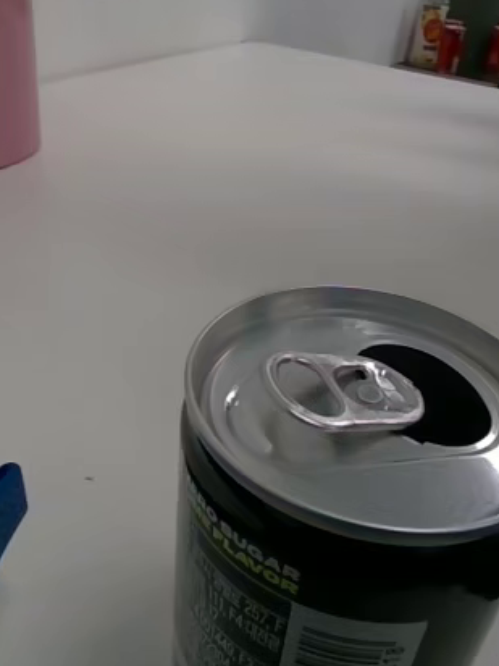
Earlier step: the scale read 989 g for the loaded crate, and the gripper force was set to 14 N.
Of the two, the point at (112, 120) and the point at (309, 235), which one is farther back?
The point at (112, 120).
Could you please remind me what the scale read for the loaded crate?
The scale read 989 g for the loaded crate.
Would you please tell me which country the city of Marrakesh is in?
Marrakesh is in Morocco.
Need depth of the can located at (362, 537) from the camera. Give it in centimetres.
7.1 cm.
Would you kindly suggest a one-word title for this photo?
Refreshment
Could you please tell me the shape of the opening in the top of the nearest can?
Rounded, roughly oval
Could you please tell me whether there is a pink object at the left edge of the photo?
Yes, a pink object is partly visible at the upper left edge.
